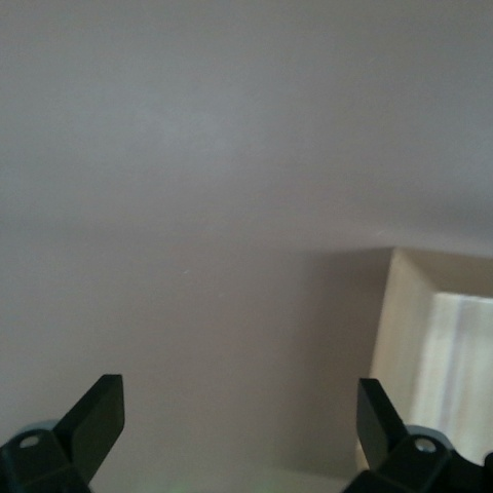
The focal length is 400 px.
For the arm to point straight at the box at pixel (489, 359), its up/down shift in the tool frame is 6.3 cm down.
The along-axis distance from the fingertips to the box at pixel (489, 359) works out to 21.5 cm.
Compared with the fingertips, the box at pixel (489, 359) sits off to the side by 22.7 cm right.
